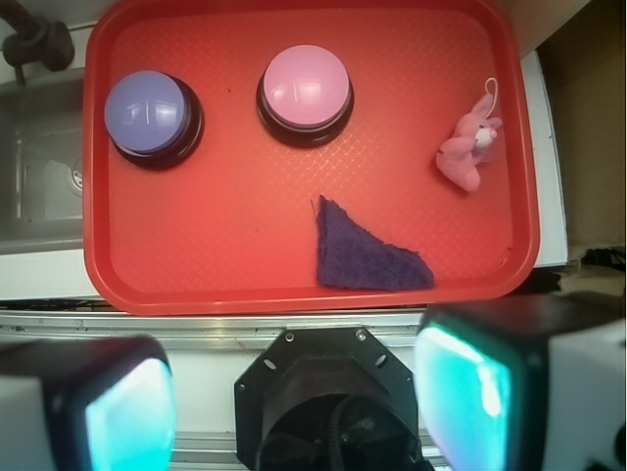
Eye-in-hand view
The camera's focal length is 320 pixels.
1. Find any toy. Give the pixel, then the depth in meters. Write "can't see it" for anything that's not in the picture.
(469, 151), 0.277 m
